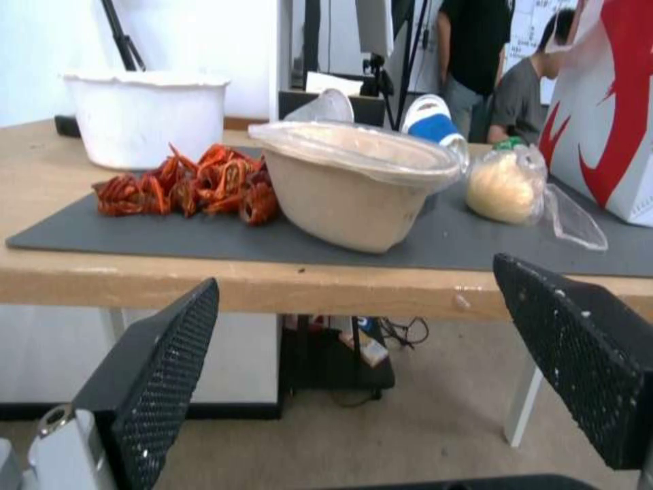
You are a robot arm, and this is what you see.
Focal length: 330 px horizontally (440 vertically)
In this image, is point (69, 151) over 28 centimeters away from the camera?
Yes.

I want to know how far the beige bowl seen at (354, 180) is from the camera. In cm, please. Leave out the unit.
24.2

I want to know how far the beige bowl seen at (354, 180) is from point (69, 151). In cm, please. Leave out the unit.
49.7

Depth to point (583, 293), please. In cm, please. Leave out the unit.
8.5

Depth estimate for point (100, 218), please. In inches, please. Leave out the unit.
11.9

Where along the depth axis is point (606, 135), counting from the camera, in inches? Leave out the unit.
17.1

